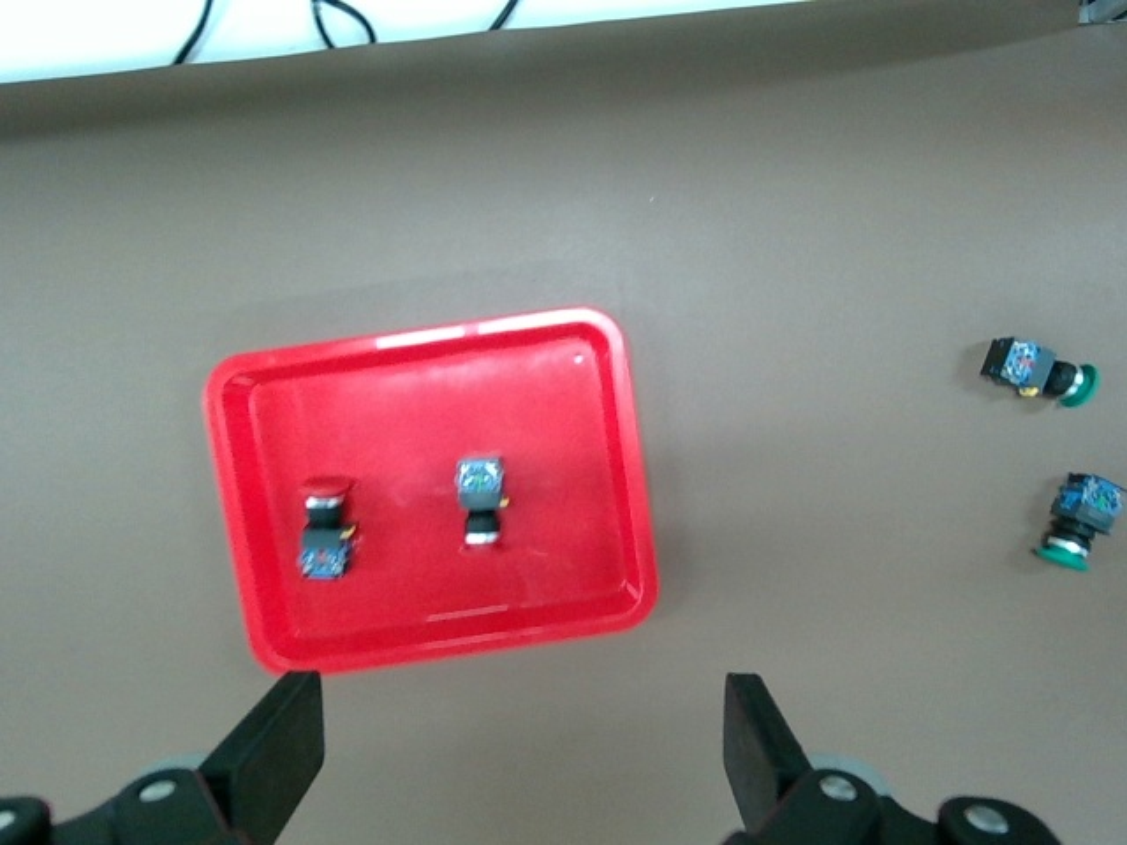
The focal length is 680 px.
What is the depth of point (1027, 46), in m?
0.555
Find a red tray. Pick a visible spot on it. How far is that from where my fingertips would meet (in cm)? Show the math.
Where the fingertips would meet: at (526, 688), depth ≈ 16.4 cm
Red tray: at (564, 458), depth ≈ 56.9 cm
Forward = object depth - fingertip depth = 56.9 - 16.4 = 40.5 cm
Right of the fingertips ≈ 0.7 cm
Down from the fingertips ≈ -3.9 cm
Straight-line distance = √(forward² + right² + down²) = √(40.5² + 0.7² + (-3.9)²) = 40.7 cm
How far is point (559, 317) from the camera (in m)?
0.530
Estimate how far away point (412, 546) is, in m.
0.570
